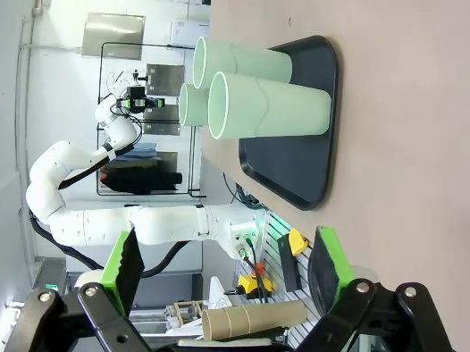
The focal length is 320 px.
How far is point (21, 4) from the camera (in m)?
3.25
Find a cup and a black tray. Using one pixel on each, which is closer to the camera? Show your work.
Cup: at (214, 56), depth ≈ 48.3 cm
Black tray: at (290, 164), depth ≈ 54.0 cm
Comparison: 48.3 < 54.0
Closer to the camera: cup
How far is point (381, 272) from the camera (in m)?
0.33
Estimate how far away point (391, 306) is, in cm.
8.4
